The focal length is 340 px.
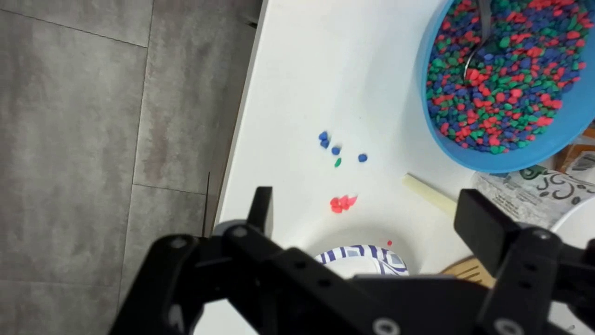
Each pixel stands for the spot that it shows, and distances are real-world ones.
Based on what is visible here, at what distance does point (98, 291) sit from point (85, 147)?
0.60 metres

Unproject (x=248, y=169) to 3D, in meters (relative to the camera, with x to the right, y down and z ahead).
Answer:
(-0.047, 0.001, 0.318)

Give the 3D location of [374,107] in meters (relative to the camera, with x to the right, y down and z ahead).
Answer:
(0.070, -0.057, 0.317)

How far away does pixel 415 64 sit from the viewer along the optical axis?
1.005ft

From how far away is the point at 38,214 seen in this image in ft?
3.80

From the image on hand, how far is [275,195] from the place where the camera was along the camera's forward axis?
1.095 feet

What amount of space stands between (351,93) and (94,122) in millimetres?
1036

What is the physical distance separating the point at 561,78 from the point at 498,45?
0.220ft

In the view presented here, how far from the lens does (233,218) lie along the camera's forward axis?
0.34 m

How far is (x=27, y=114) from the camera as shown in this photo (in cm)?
102.7

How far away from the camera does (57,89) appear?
101.4 cm

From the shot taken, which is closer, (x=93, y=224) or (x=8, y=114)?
(x=8, y=114)

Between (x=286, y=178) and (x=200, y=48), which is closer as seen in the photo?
(x=286, y=178)

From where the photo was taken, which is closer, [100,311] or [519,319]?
[519,319]

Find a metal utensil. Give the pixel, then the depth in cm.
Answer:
(485, 23), 24.9 cm

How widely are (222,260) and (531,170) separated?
0.32 metres

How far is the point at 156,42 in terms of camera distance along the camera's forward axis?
3.336 ft

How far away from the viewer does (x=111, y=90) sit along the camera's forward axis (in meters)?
1.05
